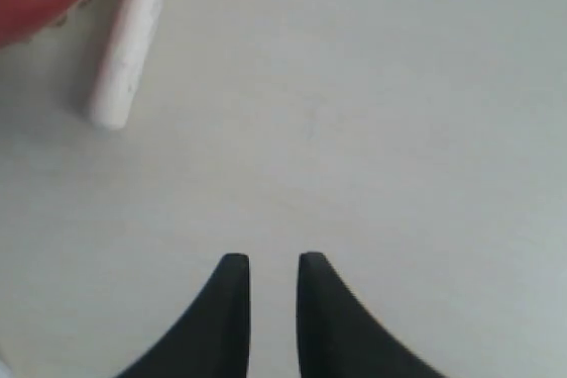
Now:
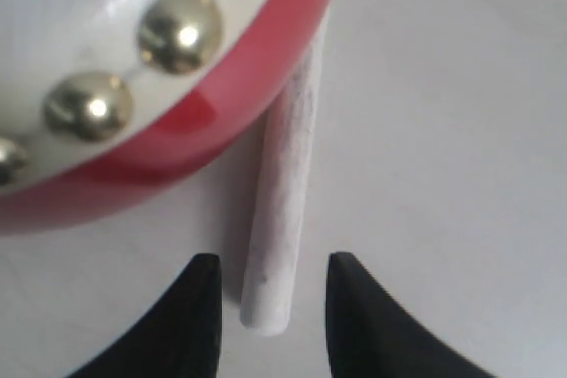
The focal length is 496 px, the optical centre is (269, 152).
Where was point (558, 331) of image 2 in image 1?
[471, 76]
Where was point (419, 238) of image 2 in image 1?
[322, 26]
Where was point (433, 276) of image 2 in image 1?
[343, 57]
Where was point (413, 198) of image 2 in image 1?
out of view
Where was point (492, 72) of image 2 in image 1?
out of view
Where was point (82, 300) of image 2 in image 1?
[60, 149]
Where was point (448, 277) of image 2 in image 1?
[357, 54]
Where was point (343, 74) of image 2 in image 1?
out of view
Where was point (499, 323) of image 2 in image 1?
[414, 83]
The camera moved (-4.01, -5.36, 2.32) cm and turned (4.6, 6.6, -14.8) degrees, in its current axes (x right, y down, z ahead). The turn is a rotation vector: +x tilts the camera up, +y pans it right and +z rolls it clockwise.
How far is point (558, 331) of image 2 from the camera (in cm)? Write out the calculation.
Same point in image 1: (471, 76)
Lens distortion: small
Corrected for the turn = (471, 76) rotated by (-4.6, -6.6, 14.8) degrees = (414, 163)
Shift in y = 163 − 331 = -168 px
Pixels from centre = 163 − 152 = 11 px
Depth = (focal length × move down − pixels from centre × move ahead) ÷ shift = (496 × (-5.36) − 11 × 2.32) ÷ (-168) = (-2658.56 − 25.52) ÷ (-168) = -2684.08 ÷ (-168) = 16.0 cm
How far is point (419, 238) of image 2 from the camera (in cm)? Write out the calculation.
Same point in image 1: (322, 26)
Lens distortion: small
Corrected for the turn = (322, 26) rotated by (-4.6, -6.6, 14.8) degrees = (289, 78)
Shift in y = 78 − 238 = -160 px
Pixels from centre = 78 − 152 = -74 px
Depth = (focal length × move down − pixels from centre × move ahead) ÷ shift = (496 × (-5.36) − (-74) × 2.32) ÷ (-160) = (-2658.56 − (-171.68)) ÷ (-160) = -2486.88 ÷ (-160) = 15.5 cm
